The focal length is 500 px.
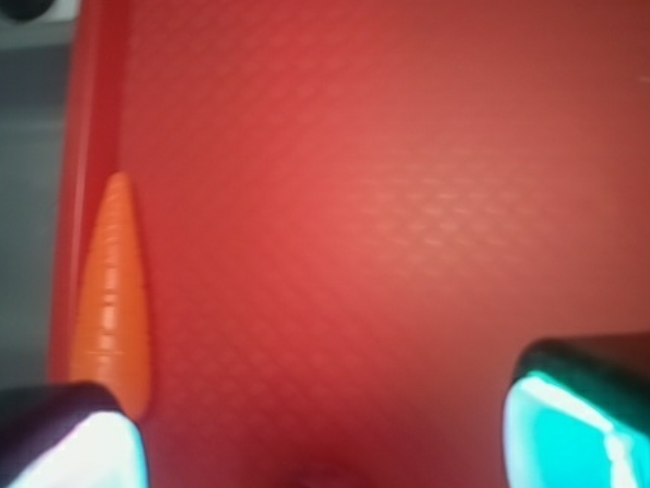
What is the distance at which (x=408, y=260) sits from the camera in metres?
0.201

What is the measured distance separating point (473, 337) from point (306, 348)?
0.218 feet

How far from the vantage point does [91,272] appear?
0.673 feet

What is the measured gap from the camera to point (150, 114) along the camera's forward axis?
0.221m

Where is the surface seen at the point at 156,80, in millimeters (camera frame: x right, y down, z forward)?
(-76, -73, 222)

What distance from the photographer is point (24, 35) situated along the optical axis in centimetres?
23.5

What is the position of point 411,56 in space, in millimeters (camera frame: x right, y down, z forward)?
(37, -80, 211)

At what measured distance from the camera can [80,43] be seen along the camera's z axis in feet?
0.723

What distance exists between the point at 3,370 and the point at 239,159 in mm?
142

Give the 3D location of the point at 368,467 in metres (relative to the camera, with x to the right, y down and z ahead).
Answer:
(0.017, 0.088, 0.194)

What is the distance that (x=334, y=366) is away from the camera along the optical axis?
0.199m

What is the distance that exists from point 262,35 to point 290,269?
10.5cm

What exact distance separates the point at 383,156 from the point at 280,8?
0.083m

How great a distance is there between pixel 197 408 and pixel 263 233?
0.077m

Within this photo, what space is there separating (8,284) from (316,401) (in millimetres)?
149

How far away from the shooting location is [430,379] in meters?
0.194

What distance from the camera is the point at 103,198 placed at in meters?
0.213

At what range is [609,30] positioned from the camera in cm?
20.3
